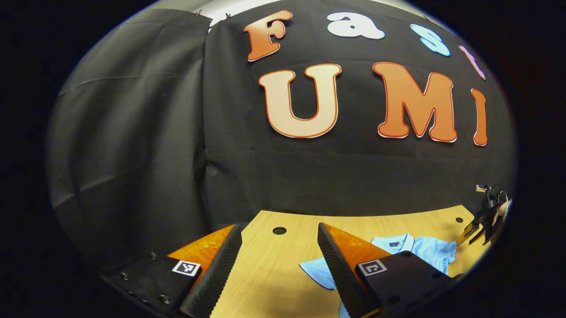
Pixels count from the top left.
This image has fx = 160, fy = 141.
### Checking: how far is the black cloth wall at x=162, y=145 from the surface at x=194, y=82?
0.356 meters.

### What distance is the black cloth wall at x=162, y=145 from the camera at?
0.483 meters.

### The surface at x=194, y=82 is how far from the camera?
0.570 meters.

